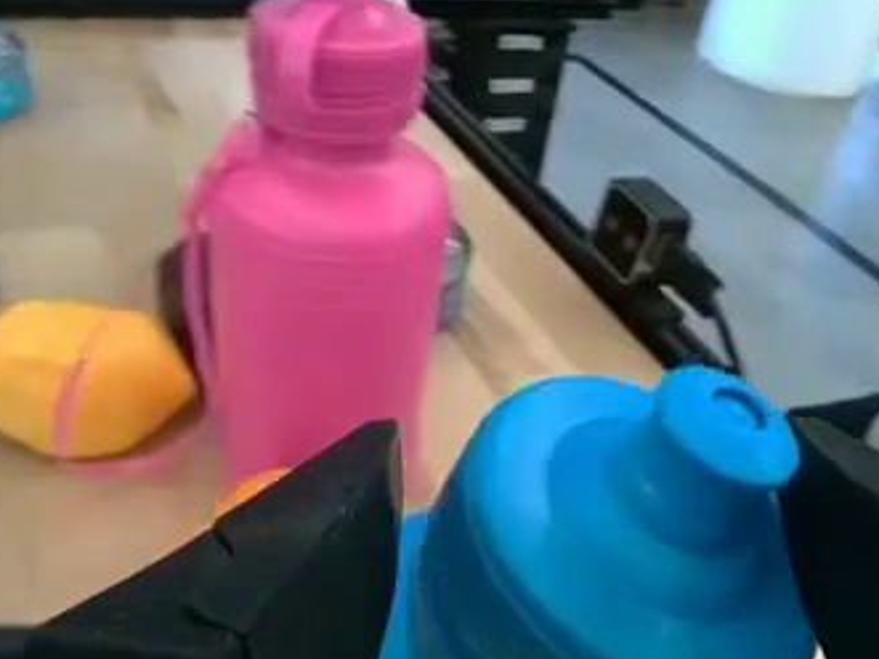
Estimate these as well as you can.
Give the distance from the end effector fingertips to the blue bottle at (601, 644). Around 2.8 centimetres, I'd say.
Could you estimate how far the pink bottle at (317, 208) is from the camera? I'd estimate 22.4 centimetres.
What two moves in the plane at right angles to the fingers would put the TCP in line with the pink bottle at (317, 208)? The move is 5.8 centimetres to the left and 0.3 centimetres up.
